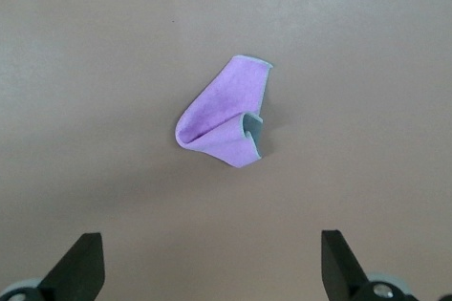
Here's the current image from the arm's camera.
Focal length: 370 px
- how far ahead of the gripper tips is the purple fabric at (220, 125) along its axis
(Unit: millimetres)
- Around 357 millimetres
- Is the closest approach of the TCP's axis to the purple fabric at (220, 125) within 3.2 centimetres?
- Yep
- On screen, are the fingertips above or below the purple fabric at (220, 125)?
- Below
